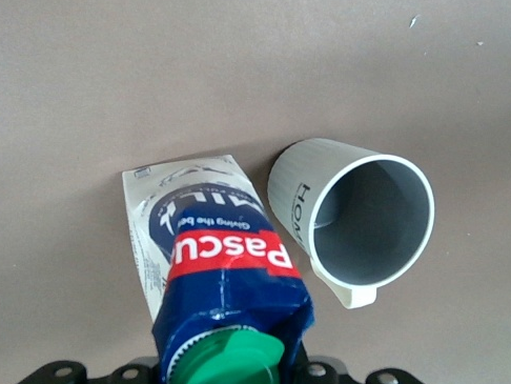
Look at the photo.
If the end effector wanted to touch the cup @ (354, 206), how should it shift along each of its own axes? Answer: 7.2 cm right, then 4.4 cm up, then 15.9 cm forward
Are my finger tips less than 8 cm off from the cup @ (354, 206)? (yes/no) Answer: no
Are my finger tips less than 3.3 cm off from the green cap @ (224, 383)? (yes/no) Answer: no
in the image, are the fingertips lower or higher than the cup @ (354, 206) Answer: lower
